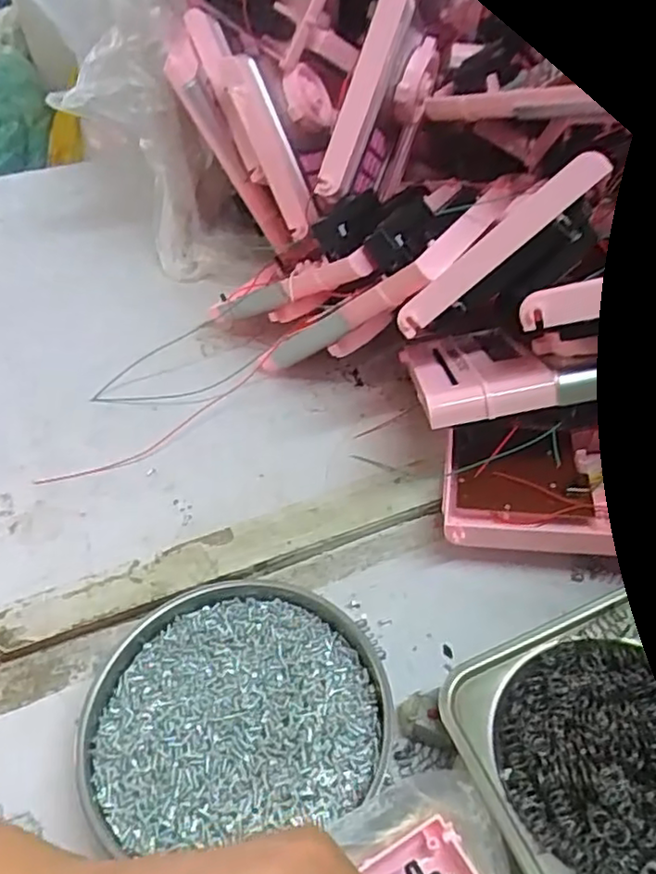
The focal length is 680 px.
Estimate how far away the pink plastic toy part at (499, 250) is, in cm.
35.5
